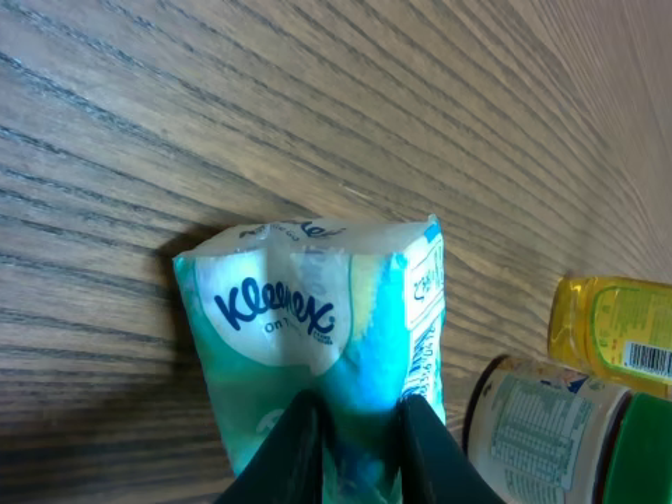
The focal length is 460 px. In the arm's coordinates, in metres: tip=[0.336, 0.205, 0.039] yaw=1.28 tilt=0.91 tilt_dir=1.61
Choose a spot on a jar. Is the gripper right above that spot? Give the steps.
Jar: at (573, 441)
Where the gripper would land: (374, 416)
Gap right in the picture: about 0.116 m
Gap up in the picture: about -0.058 m
Picture right, in the arm's axes = (cos(yaw), sin(yaw)) = (cos(1.28), sin(1.28)) = (0.287, 0.958)
Picture up, in the arm's axes = (-sin(yaw), cos(yaw)) = (-0.958, 0.287)
Move = gap right * picture right + gap up * picture up = 0.116 * (0.287, 0.958) + (-0.058) * (-0.958, 0.287) = (0.089, 0.094) m
New position = tip + move = (0.336, 0.205) + (0.089, 0.094) = (0.425, 0.299) m
Length of the move = sqrt(0.089^2 + 0.094^2) = 0.129 m
Lined up (within 0.02 m)? 0.129 >= 0.02, so no
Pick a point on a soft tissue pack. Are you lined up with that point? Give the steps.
Soft tissue pack: at (312, 293)
Where the gripper would land: (374, 416)
Gap right in the picture: about -0.013 m
Gap up in the picture: about 0.030 m
Picture right, in the arm's axes = (cos(yaw), sin(yaw)) = (cos(1.28), sin(1.28)) = (0.287, 0.958)
Picture up, in the arm's axes = (-sin(yaw), cos(yaw)) = (-0.958, 0.287)
Move = gap right * picture right + gap up * picture up = -0.013 * (0.287, 0.958) + 0.030 * (-0.958, 0.287) = (-0.032, -0.004) m
New position = tip + move = (0.336, 0.205) + (-0.032, -0.004) = (0.304, 0.201) m
Length of the move = sqrt((-0.032)^2 + (-0.004)^2) = 0.032 m
Lined up (within 0.02 m)? 0.032 >= 0.02, so no
